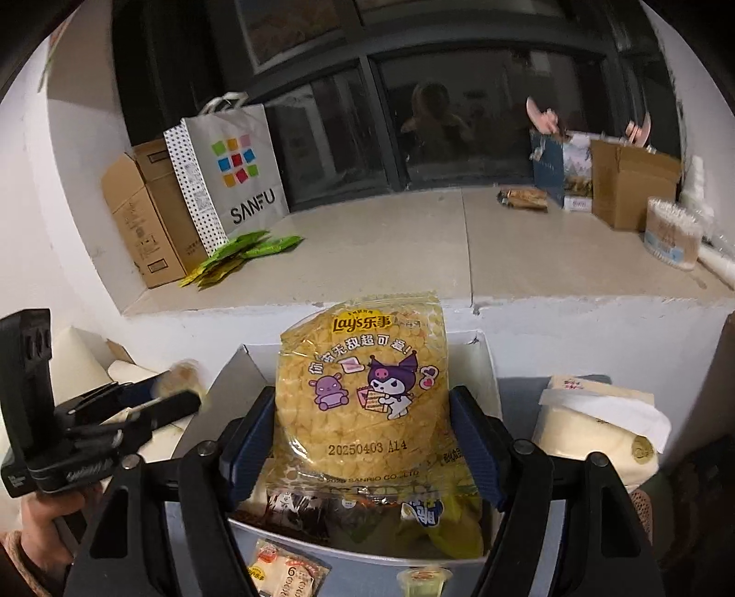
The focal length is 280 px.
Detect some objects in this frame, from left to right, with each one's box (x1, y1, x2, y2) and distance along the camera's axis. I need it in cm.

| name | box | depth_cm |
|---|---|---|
| brown cardboard box | [102, 140, 207, 288] | 49.0 |
| white paper shopping bag | [164, 105, 288, 254] | 62.1 |
| small snack packet | [231, 491, 329, 544] | 19.9 |
| green snack packet | [239, 236, 303, 259] | 55.9 |
| brown snack bag | [276, 295, 449, 485] | 10.7 |
| small snack packet | [398, 491, 484, 559] | 15.6 |
| small snack packet | [498, 187, 548, 211] | 44.4 |
| blue box | [530, 130, 565, 207] | 44.5 |

